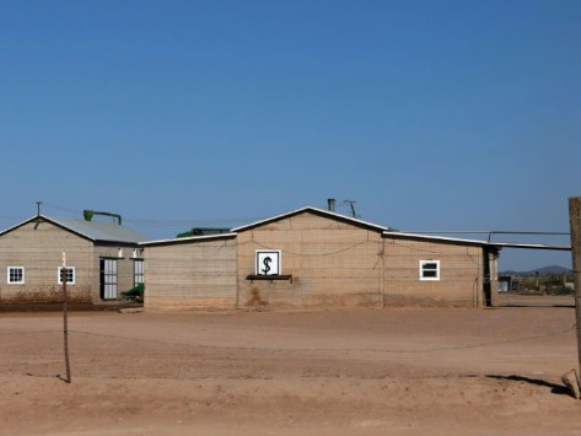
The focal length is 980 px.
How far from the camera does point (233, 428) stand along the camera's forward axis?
13.8 meters

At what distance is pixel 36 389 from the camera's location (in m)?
16.0

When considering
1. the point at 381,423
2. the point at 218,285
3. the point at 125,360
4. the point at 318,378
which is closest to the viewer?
the point at 381,423

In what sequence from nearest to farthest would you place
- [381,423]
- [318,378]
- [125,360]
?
[381,423] → [318,378] → [125,360]

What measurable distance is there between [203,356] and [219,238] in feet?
64.2

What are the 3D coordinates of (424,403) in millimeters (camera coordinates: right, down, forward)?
(2005, 2780, 14819)

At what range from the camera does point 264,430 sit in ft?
44.6

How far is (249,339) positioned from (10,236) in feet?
94.7

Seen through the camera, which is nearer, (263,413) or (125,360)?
(263,413)

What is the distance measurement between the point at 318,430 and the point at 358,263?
2711 cm

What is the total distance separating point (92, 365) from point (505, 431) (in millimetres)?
9320

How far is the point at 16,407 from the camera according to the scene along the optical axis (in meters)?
15.2

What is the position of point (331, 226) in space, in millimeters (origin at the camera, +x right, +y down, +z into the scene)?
(1672, 356, 40689)

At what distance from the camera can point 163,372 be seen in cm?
1842

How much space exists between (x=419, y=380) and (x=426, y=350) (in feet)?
26.1

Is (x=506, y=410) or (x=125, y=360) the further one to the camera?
(x=125, y=360)

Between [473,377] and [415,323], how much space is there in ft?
56.0

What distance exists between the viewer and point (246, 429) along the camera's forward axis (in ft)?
45.0

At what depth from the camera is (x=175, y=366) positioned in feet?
63.8

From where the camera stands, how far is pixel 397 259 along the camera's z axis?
40.4 metres

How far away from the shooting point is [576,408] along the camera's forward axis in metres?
14.7

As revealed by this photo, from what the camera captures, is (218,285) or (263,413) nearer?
(263,413)

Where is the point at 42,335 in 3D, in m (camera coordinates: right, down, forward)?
(-6.91, 3.29, 27.24)
